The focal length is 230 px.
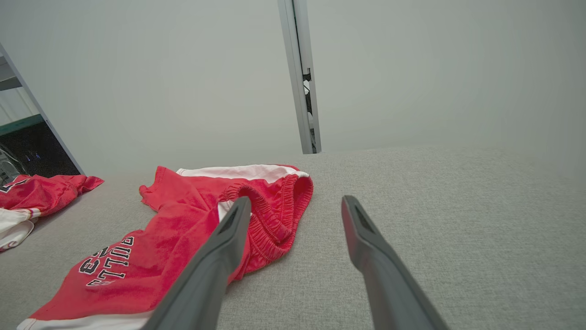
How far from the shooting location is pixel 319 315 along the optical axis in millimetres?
182

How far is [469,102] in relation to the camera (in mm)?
638

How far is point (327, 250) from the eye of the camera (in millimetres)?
233

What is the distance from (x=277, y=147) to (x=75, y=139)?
810 mm

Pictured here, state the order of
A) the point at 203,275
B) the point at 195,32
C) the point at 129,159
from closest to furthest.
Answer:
the point at 203,275 → the point at 195,32 → the point at 129,159

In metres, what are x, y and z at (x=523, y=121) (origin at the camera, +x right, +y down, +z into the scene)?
(0.682, -0.126, 0.638)

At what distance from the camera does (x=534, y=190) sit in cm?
27.6

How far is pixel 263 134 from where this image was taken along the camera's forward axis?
769 mm

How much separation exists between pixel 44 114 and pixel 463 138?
4.851 ft

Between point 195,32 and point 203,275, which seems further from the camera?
point 195,32

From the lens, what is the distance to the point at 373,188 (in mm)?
319

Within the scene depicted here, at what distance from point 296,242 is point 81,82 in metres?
0.95

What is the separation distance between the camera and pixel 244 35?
24.87 inches

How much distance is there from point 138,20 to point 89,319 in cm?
75.7

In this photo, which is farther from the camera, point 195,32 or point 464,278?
point 195,32

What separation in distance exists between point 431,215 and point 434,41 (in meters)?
0.54

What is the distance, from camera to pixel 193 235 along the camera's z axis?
0.22m

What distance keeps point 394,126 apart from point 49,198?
83.9 cm

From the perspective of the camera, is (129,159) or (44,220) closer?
(44,220)

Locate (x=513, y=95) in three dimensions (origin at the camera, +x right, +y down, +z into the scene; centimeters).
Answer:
(62.2, -19.2, 61.0)

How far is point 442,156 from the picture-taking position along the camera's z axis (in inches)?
15.15

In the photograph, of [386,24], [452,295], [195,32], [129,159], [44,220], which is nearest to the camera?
[452,295]

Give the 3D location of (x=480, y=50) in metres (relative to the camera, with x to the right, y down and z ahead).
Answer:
(0.495, -0.297, 0.574)
